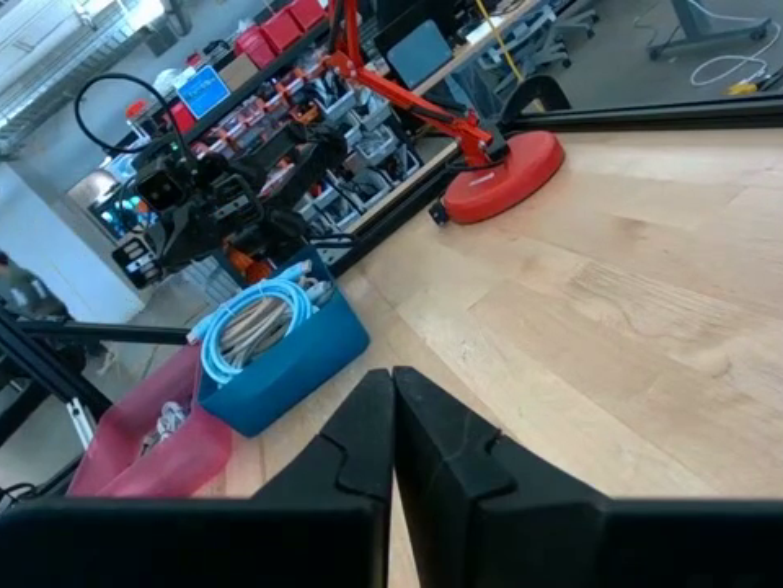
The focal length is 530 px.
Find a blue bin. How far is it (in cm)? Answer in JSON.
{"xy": [328, 342], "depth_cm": 52.3}
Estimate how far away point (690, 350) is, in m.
0.29
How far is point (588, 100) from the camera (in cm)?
305.5
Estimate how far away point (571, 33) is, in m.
4.10
